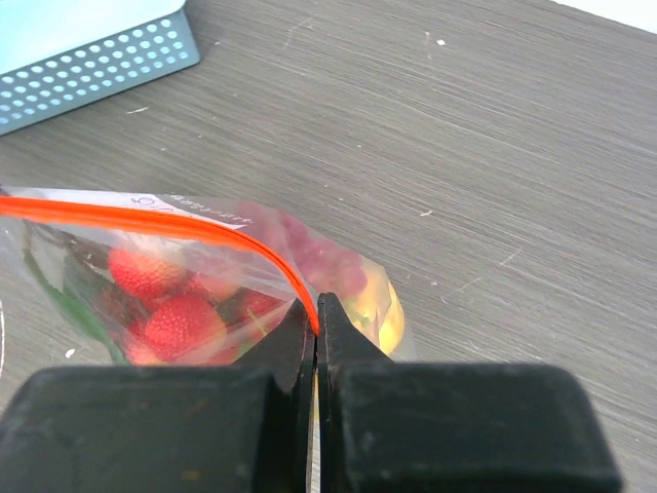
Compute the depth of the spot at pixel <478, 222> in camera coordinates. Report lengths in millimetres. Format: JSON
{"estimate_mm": 406}
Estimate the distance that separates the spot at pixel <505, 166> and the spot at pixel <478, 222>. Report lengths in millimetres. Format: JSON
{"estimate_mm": 69}
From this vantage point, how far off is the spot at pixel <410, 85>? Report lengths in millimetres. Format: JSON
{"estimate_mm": 449}
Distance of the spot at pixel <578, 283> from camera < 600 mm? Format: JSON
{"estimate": true}
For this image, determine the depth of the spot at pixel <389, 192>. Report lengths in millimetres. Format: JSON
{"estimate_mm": 419}
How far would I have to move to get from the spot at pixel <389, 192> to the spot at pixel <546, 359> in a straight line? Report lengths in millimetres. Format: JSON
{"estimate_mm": 218}
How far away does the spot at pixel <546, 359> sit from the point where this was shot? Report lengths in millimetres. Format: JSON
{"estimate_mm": 371}
